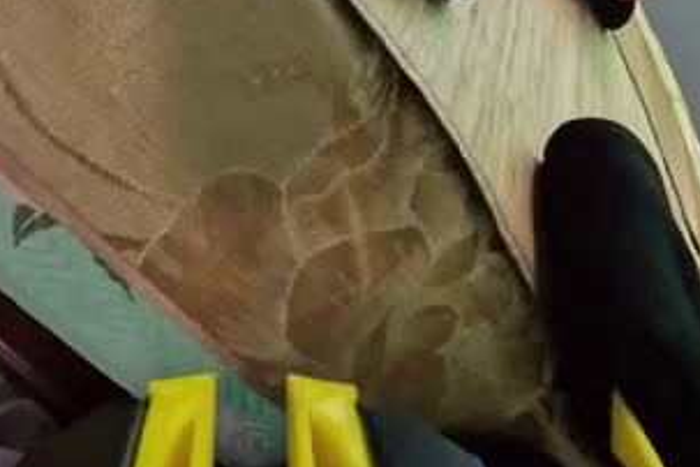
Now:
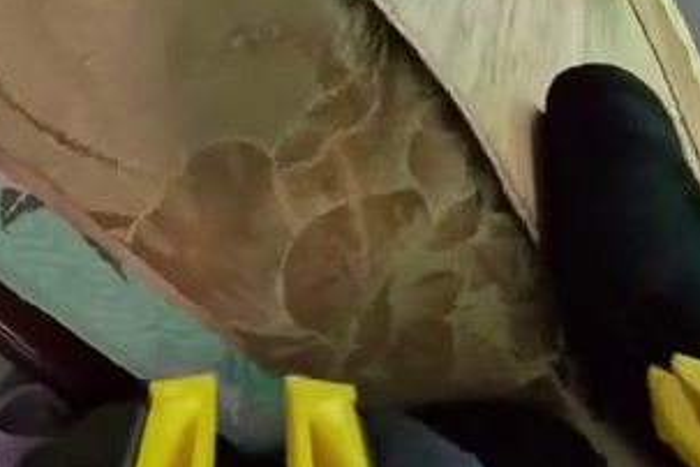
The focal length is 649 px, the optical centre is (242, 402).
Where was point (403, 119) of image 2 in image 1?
[408, 160]
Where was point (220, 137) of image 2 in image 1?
[233, 168]
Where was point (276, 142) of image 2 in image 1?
[287, 175]
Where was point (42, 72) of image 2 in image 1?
[67, 95]
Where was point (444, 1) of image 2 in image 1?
[450, 48]
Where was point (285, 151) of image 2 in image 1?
[295, 184]
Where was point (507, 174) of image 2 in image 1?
[502, 216]
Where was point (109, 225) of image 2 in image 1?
[121, 247]
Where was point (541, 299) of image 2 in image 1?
[531, 336]
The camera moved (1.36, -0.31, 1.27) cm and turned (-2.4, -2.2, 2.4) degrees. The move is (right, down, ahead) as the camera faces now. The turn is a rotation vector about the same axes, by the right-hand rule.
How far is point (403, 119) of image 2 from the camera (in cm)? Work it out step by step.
Same point in image 1: (408, 160)
Lens distortion: too large to triangulate
Estimated depth ~ 30.7 cm
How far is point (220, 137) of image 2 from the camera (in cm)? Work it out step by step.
Same point in image 1: (233, 168)
Lens distortion: too large to triangulate
Estimated depth ~ 30.7 cm
